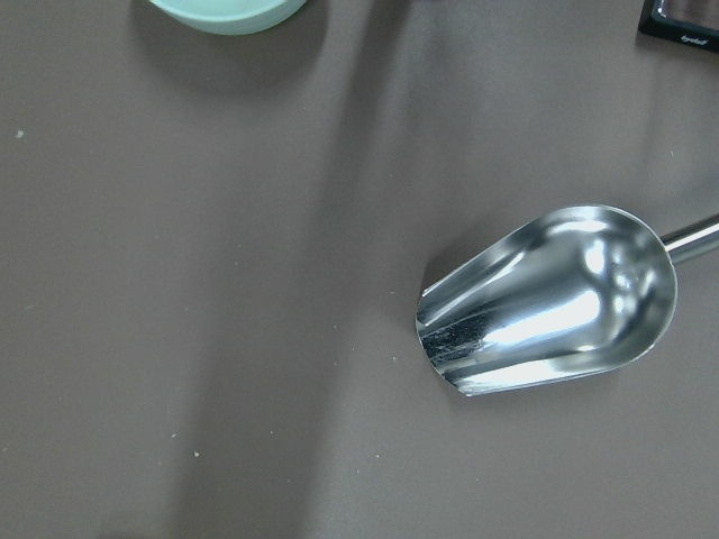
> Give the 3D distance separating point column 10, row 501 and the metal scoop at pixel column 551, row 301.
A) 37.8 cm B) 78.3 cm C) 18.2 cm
A
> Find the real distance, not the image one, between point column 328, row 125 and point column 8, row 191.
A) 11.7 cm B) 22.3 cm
B
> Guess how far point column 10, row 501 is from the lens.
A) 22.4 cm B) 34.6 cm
B
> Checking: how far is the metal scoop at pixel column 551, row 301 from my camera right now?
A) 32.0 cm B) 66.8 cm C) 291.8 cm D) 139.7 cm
A
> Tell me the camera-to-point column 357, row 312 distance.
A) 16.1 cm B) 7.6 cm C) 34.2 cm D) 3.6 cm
C
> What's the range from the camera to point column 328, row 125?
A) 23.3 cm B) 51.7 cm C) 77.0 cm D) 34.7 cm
D
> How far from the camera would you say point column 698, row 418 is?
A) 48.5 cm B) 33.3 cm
B
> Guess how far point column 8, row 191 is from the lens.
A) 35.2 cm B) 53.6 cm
A
